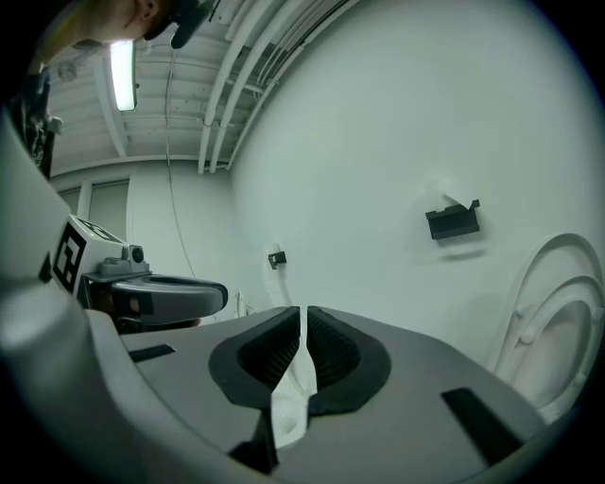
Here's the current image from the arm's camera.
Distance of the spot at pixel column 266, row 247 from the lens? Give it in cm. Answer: The depth is 121.0 cm.
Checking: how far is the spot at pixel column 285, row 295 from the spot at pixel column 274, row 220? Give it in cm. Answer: approx 70.0 cm
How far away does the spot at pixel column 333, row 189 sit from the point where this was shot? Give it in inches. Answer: It's 28.8 in away.
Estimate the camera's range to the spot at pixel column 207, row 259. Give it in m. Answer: Approximately 1.748 m.
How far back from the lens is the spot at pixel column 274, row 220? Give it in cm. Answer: The camera is 122.6 cm from the spot at pixel column 274, row 220.
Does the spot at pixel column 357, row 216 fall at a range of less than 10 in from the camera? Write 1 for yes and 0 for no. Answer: 0
